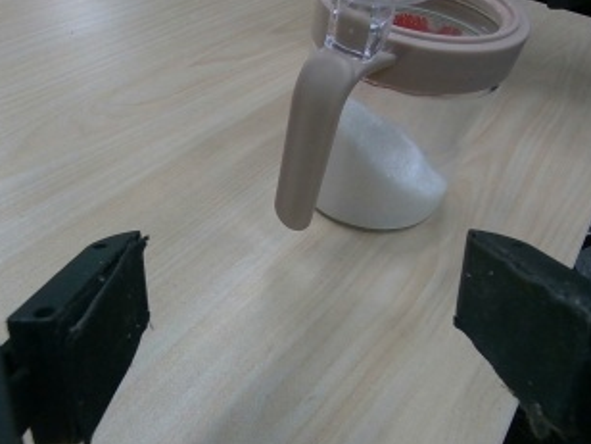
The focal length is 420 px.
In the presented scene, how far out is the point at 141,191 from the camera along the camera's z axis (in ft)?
0.680

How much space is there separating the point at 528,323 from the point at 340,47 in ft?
0.320

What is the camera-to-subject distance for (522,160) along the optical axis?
267 mm

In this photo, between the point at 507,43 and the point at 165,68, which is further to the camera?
the point at 165,68

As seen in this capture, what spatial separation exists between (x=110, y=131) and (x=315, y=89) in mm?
153

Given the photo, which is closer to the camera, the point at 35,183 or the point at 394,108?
the point at 394,108

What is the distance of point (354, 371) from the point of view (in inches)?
6.27

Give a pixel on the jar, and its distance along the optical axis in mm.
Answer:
(400, 166), 183 mm

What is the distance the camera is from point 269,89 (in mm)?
287

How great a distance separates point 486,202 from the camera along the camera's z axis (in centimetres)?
23.5

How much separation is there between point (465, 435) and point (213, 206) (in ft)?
0.467

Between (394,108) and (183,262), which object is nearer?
(394,108)

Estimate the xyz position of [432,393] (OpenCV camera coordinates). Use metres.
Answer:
(0.051, 0.064, 0.158)

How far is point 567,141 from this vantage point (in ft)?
0.943

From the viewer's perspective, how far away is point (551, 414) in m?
0.071

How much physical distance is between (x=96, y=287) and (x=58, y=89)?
0.236 metres

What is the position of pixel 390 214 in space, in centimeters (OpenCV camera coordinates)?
(4.5, -0.4, 20.2)

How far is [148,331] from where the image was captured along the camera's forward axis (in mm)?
158
